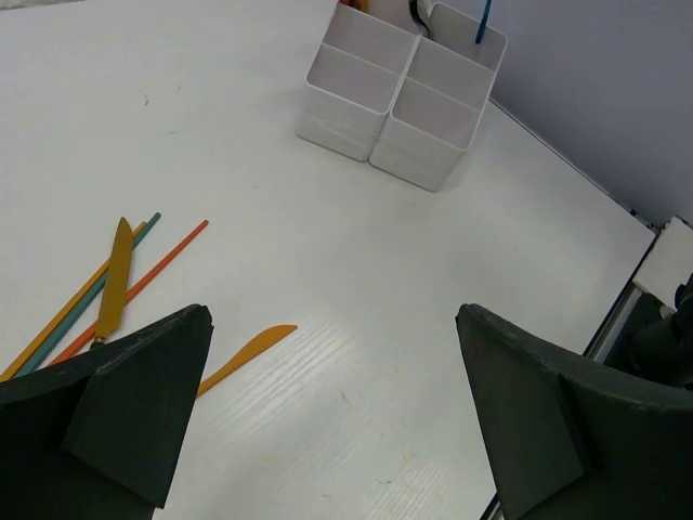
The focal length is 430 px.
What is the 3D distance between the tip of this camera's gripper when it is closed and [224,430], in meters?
0.20

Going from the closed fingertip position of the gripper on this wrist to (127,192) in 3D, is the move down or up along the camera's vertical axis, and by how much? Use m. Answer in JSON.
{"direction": "up", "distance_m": 0.083}

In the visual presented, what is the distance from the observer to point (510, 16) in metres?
0.65

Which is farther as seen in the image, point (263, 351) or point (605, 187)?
point (605, 187)

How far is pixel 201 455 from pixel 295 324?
0.12m

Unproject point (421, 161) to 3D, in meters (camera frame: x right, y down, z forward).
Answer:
(0.080, -0.116, 0.471)

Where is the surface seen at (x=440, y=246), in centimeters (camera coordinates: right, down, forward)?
(9.8, -2.1, 45.8)

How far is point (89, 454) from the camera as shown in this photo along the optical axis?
8.0 cm

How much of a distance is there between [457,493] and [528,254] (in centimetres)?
28.4

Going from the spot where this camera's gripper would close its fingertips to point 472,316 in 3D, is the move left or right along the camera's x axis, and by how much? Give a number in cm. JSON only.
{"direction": "right", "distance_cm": 4.5}

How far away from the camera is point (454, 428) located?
34.9 cm

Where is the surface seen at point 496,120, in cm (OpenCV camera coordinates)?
(22.2, -22.0, 63.7)

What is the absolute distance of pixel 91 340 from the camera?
305 millimetres

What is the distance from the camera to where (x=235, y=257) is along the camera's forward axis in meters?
0.38

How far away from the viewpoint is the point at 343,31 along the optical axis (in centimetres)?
46.6

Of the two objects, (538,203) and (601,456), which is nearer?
(601,456)

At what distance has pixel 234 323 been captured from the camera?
0.34m

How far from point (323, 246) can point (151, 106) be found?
0.24 m

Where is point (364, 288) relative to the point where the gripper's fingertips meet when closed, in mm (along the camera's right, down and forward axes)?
(20, 5, 250)

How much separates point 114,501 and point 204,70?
0.52 metres

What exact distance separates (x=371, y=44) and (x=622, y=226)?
414mm

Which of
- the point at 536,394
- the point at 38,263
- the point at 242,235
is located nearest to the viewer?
the point at 536,394

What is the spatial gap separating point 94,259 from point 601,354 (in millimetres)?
484

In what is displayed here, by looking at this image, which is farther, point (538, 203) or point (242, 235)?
point (538, 203)

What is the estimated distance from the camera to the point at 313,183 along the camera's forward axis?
45.4 cm

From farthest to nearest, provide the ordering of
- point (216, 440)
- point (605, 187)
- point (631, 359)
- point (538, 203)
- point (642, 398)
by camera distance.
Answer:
point (605, 187), point (538, 203), point (631, 359), point (216, 440), point (642, 398)

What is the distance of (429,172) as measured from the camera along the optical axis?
1.571ft
